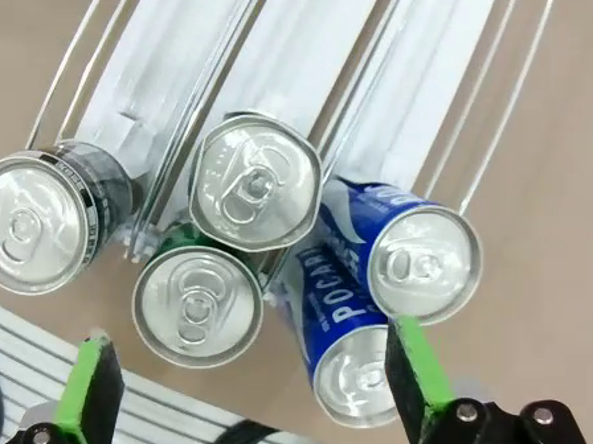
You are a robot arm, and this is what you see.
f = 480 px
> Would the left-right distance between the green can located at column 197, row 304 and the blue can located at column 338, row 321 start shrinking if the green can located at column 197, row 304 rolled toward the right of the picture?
yes
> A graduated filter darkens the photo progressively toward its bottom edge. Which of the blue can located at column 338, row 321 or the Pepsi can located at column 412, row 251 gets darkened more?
the blue can
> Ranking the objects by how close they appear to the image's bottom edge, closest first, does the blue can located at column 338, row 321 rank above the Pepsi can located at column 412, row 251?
yes
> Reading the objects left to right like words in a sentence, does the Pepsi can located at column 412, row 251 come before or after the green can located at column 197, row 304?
after
